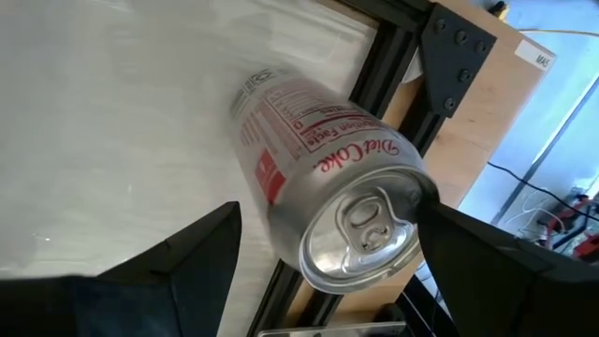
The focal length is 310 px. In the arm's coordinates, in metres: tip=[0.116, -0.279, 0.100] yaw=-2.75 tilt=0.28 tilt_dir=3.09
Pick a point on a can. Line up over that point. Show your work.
Can: pixel (340, 183)
Where the gripper would land: (329, 219)
Error right in the picture ≈ 0.000 m
Error up in the picture ≈ 0.019 m
Picture right, in the arm's axes = (cos(yaw), sin(yaw)) = (cos(-2.75), sin(-2.75)) = (-0.924, -0.382)
Picture up, in the arm's axes = (-sin(yaw), cos(yaw)) = (0.382, -0.924)
Move = error right · picture right + error up · picture up = 0.000 · (-0.924, -0.382) + 0.019 · (0.382, -0.924) = (0.007, -0.018) m
New position = tip + move = (0.116, -0.279) + (0.007, -0.018) = (0.123, -0.297) m
Length of the move = √(0.007² + (-0.018)²) = 0.019 m
Lined up to begin with (within 0.02 m)? 0.019 < 0.02, so yes
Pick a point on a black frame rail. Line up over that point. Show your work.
Black frame rail: pixel (421, 27)
Where the gripper would land: (329, 219)
Error right in the picture ≈ 0.093 m
Error up in the picture ≈ 0.058 m
Picture right, in the arm's axes = (cos(yaw), sin(yaw)) = (cos(-2.75), sin(-2.75)) = (-0.924, -0.382)
Picture up, in the arm's axes = (-sin(yaw), cos(yaw)) = (0.382, -0.924)
Move = error right · picture right + error up · picture up = 0.093 · (-0.924, -0.382) + 0.058 · (0.382, -0.924) = (-0.064, -0.089) m
New position = tip + move = (0.116, -0.279) + (-0.064, -0.089) = (0.052, -0.368) m
Length of the move = √((-0.064)² + (-0.089)²) = 0.110 m
Lined up to begin with (within 0.02 m)? 0.110 ≥ 0.02, so no
